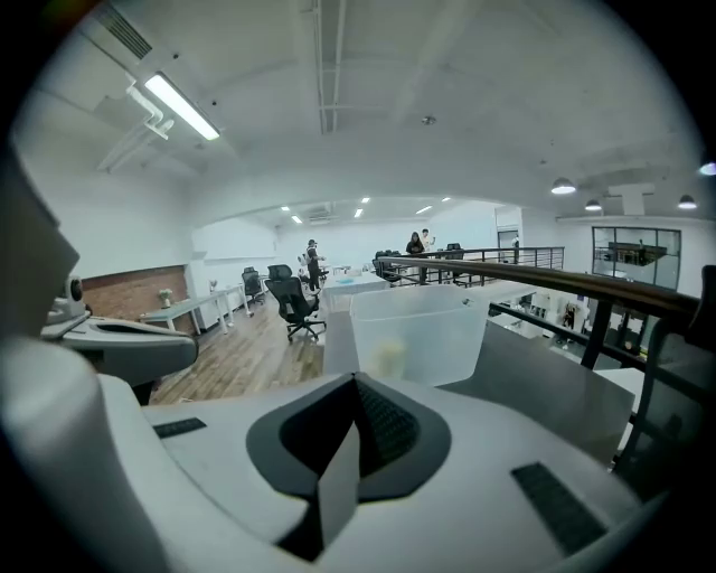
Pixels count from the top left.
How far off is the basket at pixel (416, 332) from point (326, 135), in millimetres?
3243 mm

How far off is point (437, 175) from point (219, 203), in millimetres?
4009 mm

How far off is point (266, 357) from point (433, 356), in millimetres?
2145 mm

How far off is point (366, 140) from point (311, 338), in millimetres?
3281 mm

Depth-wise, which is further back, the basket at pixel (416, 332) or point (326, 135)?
point (326, 135)

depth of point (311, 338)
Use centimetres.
232.2 cm

